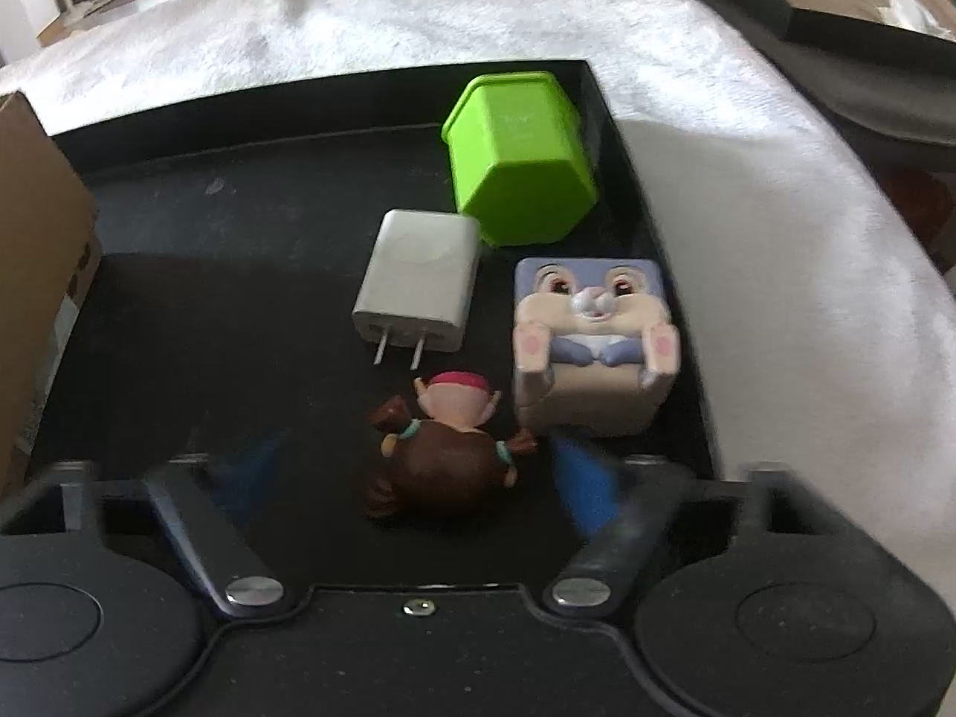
Q1. Which direction on screen, down or up, brings the green box at (517, 166) to the white charger?
A1. down

Q2. If the robot picked up the black tray at (256, 270), which way would it have to carry it in the image to reach the brown-haired doll, down or up?
A2. down

Q3. Is the width of the white charger under 10 mm? Answer yes or no.
A3. No.

Q4. In the wrist camera image, does the green box at (517, 166) need to be moved right or left to be at the black tray at (256, 270)?
A4. left

Q5. Which horizontal direction does the black tray at (256, 270) take toward the bunny cube at (591, 329) in this image, right or left?
A5. right

